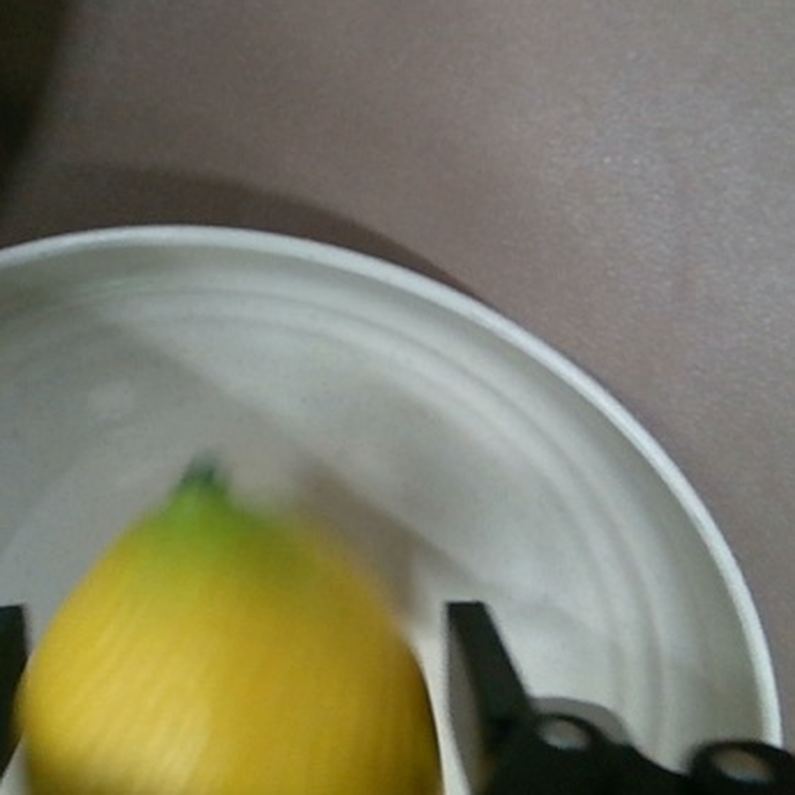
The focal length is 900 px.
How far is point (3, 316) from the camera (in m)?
0.156
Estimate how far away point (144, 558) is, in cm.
14.1
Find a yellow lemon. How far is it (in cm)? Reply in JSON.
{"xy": [236, 701], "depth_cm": 12.5}
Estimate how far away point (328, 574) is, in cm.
14.5
